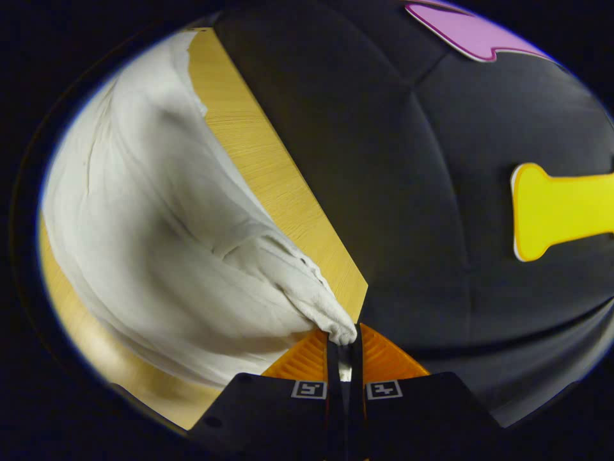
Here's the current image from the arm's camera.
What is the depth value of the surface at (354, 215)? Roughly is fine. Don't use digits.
thirty-seven centimetres
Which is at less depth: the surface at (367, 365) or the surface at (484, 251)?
the surface at (367, 365)
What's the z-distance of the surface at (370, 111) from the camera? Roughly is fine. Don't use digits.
twenty-three centimetres
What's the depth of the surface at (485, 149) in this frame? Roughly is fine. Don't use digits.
eighteen centimetres
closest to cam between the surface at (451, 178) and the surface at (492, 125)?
the surface at (492, 125)
